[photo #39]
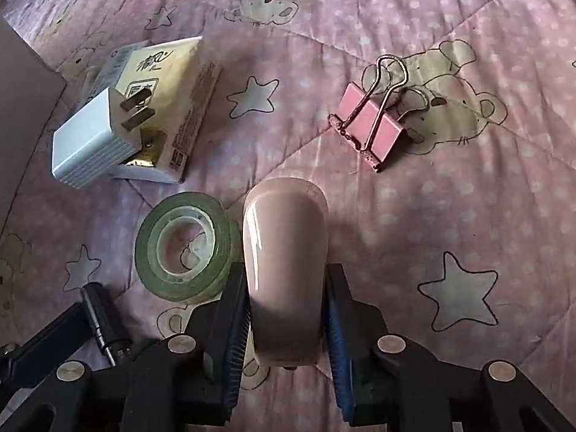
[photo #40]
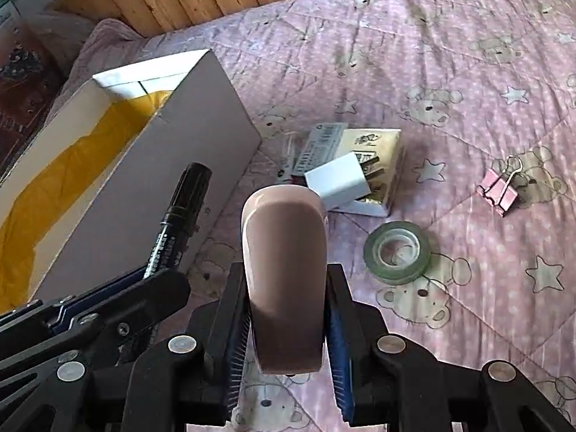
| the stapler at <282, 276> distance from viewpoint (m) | 0.098 |
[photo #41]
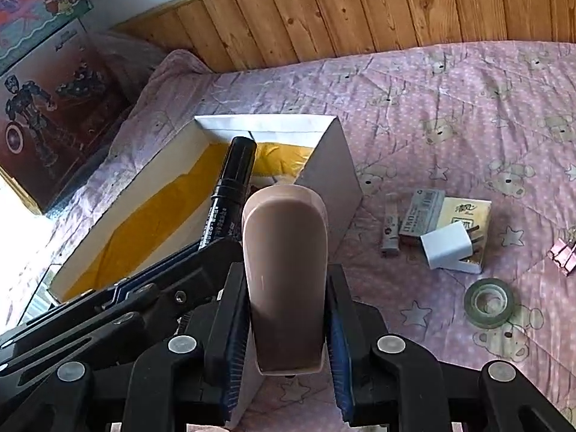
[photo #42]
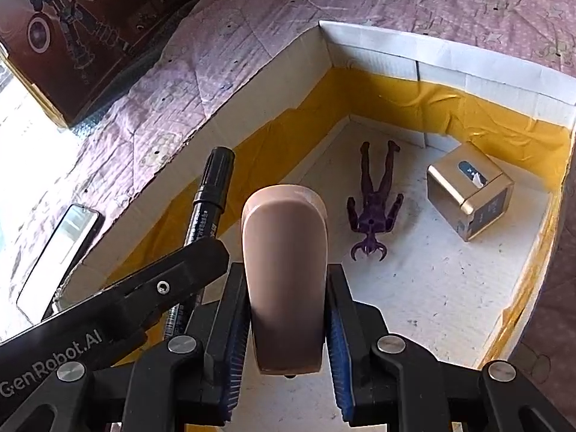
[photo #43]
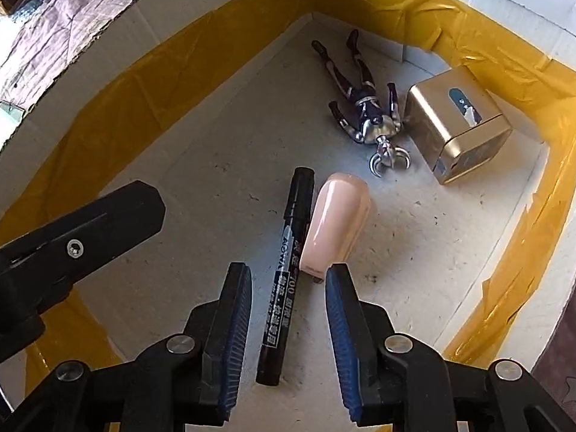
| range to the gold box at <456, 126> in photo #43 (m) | 0.190 |
